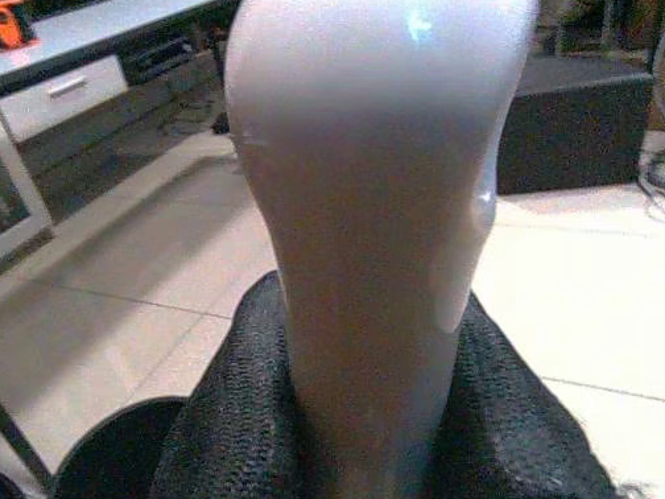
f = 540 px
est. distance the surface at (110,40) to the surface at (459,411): 93.2 centimetres.
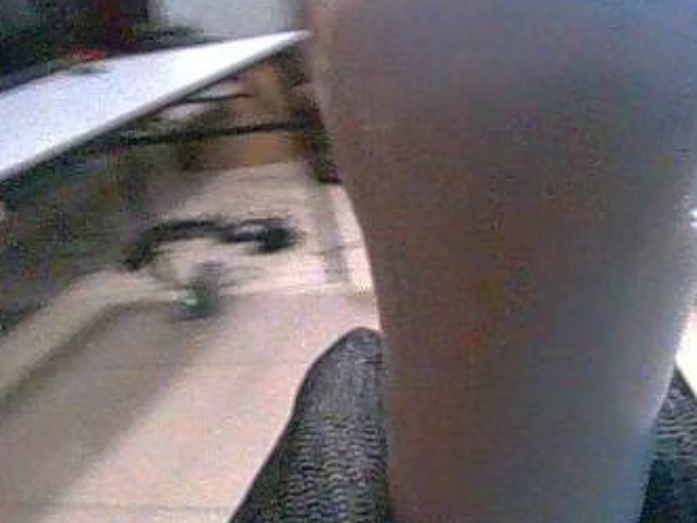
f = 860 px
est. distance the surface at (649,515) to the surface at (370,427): 2.3 centimetres.
